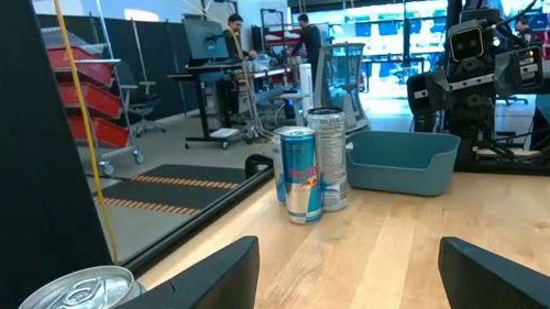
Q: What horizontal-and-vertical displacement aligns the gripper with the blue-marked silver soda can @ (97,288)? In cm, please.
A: 14.2 centimeters to the left, 6.8 centimeters down.
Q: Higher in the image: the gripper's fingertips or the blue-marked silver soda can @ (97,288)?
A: The gripper's fingertips.
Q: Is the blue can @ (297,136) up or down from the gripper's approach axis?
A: Down.
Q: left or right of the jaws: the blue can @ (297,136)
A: Left.
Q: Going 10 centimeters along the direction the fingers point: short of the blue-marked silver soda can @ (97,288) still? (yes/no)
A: No.
